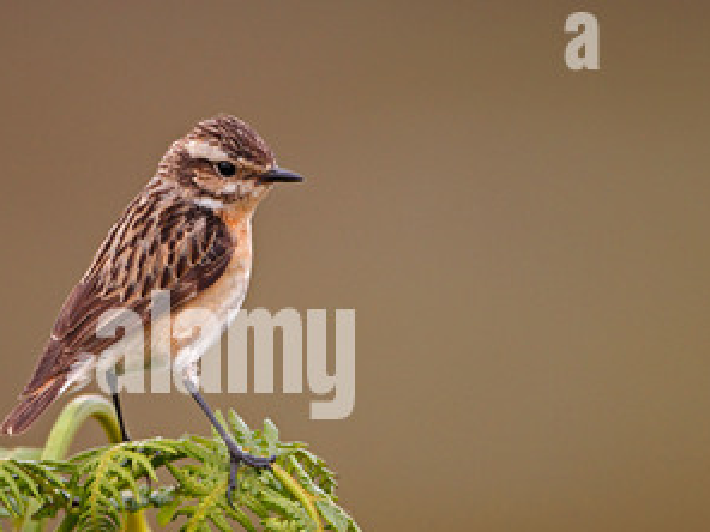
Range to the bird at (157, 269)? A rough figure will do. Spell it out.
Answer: Forty-nine centimetres
